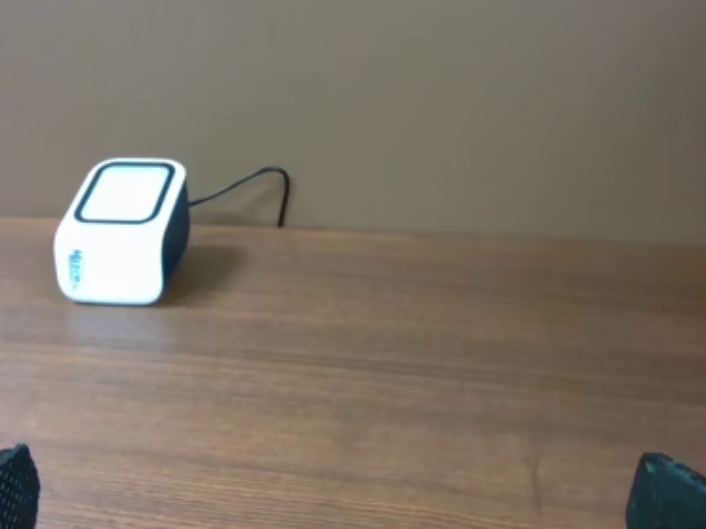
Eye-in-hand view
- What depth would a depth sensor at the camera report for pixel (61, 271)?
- 0.484 m
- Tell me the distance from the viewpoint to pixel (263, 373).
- 0.419 m
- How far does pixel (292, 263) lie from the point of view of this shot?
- 0.567 m
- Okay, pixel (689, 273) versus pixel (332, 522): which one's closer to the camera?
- Pixel (332, 522)
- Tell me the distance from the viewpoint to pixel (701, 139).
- 0.567 m
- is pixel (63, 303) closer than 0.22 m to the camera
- No
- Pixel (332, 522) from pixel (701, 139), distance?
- 0.482 m
